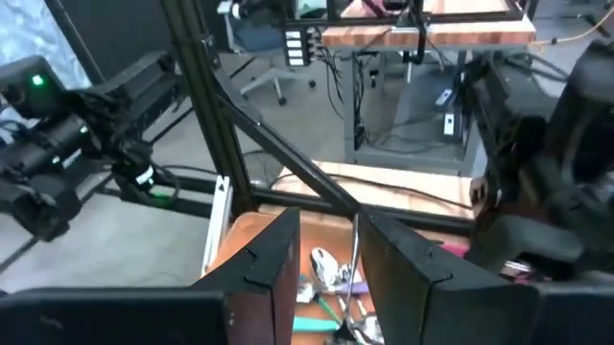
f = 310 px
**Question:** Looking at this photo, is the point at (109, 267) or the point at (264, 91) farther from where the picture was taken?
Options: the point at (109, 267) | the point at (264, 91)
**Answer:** the point at (264, 91)

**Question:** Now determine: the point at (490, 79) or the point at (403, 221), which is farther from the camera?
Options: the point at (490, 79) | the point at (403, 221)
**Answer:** the point at (403, 221)

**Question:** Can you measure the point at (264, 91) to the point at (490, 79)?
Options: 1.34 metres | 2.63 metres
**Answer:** 2.63 metres

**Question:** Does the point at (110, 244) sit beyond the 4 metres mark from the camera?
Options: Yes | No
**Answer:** No

